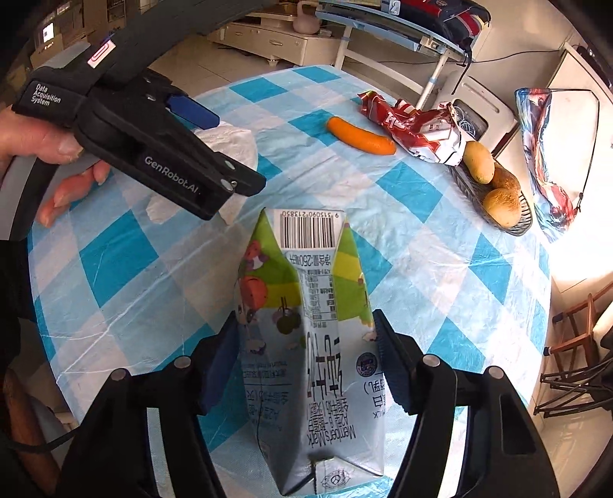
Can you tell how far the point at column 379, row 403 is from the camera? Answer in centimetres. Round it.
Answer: 8 cm.
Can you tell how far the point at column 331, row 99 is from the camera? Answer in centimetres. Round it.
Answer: 25 cm.
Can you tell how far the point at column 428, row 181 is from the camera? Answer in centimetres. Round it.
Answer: 21 cm.
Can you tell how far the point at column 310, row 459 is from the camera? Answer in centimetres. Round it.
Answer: 7 cm.
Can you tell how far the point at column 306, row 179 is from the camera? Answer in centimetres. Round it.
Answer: 18 cm.
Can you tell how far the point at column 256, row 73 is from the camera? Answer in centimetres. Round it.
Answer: 114 cm.
